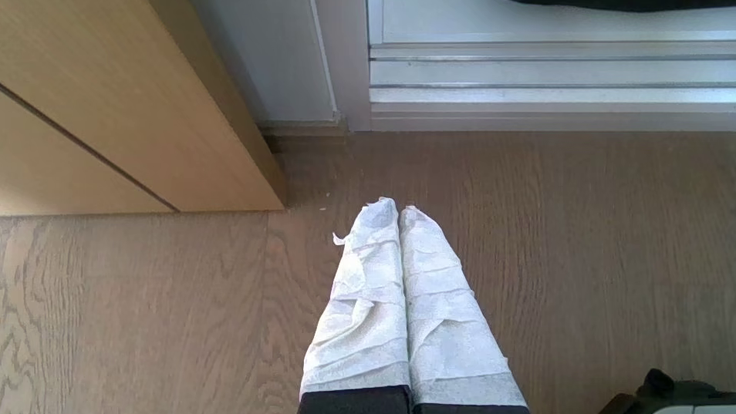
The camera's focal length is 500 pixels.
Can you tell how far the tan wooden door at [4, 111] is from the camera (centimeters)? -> Approximately 41.4 centimetres.
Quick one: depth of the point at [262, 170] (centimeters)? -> The point at [262, 170] sits about 58.1 centimetres away.
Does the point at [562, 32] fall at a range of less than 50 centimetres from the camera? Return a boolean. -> False
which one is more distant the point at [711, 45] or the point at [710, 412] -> The point at [711, 45], by depth.
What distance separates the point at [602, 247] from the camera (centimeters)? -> Around 72.9 centimetres.
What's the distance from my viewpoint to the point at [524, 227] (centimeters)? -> Approximately 73.8 centimetres.
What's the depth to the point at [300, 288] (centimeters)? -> The camera is 70.9 centimetres from the point at [300, 288].
